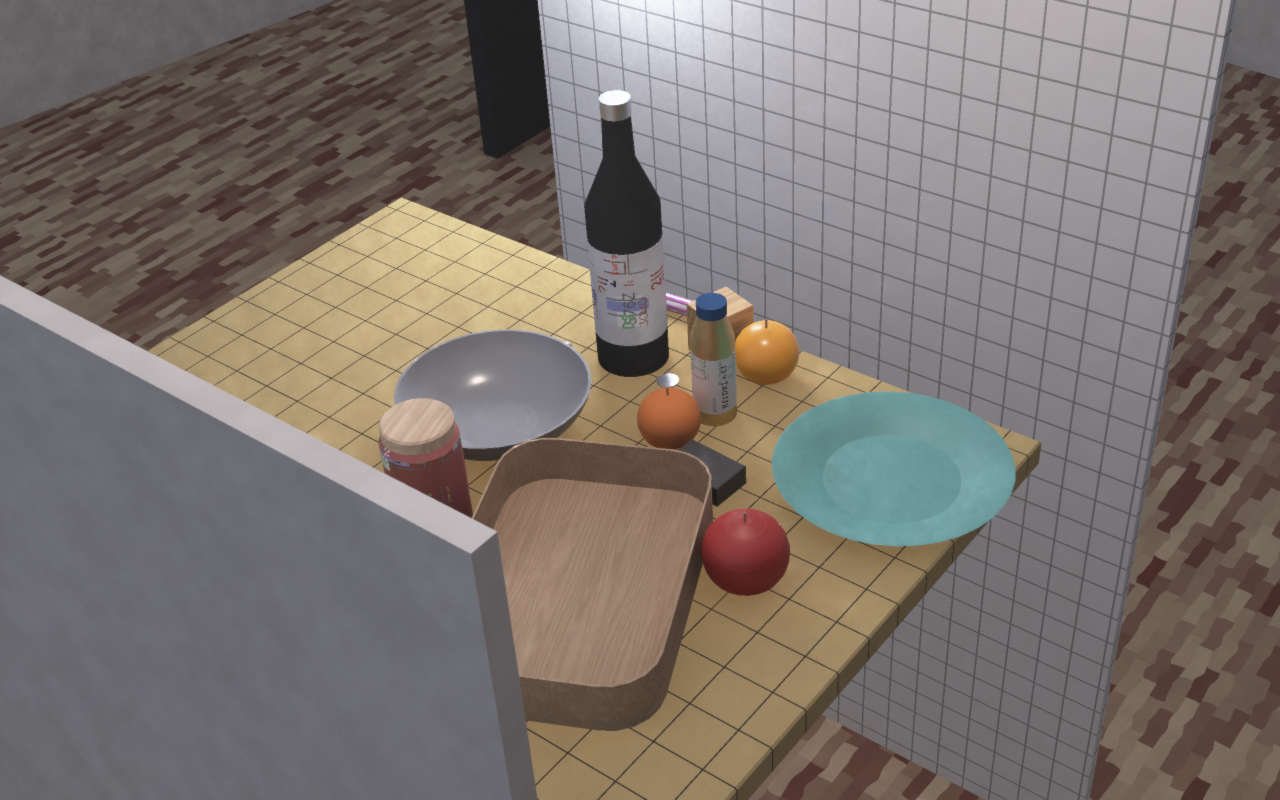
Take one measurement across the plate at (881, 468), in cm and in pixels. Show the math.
Physical span ~ 22.4 cm
Opposite edges: (772, 468), (1014, 468)
Span in pixels = 1014 - 772 = 242 px
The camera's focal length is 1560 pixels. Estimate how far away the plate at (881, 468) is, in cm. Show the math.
Depth = focal length * physical span / span in pixels = 1560 * 22.4 / 242 = 144.4 cm
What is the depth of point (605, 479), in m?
1.48
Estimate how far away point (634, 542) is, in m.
1.42
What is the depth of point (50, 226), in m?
3.86
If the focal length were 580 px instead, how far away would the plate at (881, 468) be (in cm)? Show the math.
Depth = focal length * physical span / span in pixels = 580 * 22.4 / 242 = 53.7 cm
